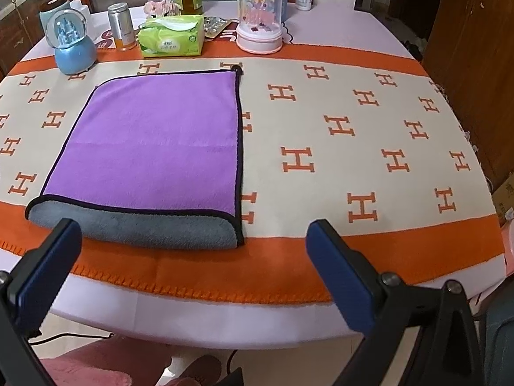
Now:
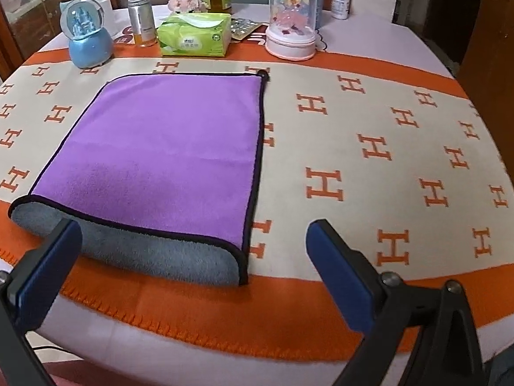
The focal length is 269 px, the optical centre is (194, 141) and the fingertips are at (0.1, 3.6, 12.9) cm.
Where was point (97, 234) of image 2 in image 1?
[112, 221]
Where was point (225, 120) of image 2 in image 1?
[208, 112]
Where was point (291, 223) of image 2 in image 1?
[273, 193]
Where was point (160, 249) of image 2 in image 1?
[169, 225]
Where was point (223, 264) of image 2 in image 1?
[222, 231]
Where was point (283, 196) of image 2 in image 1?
[264, 171]
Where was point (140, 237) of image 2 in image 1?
[150, 217]
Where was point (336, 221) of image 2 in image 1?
[311, 189]
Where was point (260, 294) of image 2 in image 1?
[256, 252]
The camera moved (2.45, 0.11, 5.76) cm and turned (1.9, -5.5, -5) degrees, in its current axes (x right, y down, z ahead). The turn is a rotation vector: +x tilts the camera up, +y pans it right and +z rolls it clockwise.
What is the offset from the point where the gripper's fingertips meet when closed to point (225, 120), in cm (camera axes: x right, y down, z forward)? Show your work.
Match in image 1: (208, 112)
Lens distortion: small
Corrected for the turn = (208, 112) rotated by (-1.9, 5.5, 5) degrees = (236, 123)
Shift in x = 236 - 225 = 11 px
Pixels from centre = 236 - 194 = 42 px
Depth = (focal length * move right - pixels from centre * move ahead) / shift = (269 * 2.45 - 42 * 5.76) / 11 = (659.05 - 241.92) / 11 = 417.13 / 11 = 37.9 cm
Right of the camera = (x - centre x) * depth / focal length = (225 - 194) * 37.9 / 269 = 4.4 cm
Down from the camera = (y - centre y) * depth / focal length = (120 - 141) * 37.9 / 269 = -3.0 cm
Offset = (right, down, depth) - fingertips = (4.4, -3.0, 37.9) - (0.1, 3.6, 12.9) = (4.3, -6.6, 25.0) cm
Would the fingertips close on that exact spot? no
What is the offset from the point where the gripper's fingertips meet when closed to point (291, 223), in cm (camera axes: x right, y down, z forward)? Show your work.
Match in image 1: (273, 193)
Lens distortion: too large to triangulate
Depth by eye ~ 26.6 cm
Right of the camera ~ 10.4 cm
Down from the camera ~ 8.7 cm
Offset = (right, down, depth) - fingertips = (10.4, 8.7, 26.6) - (0.1, 3.6, 12.9) = (10.3, 5.1, 13.7) cm
Would the fingertips close on that exact spot? no
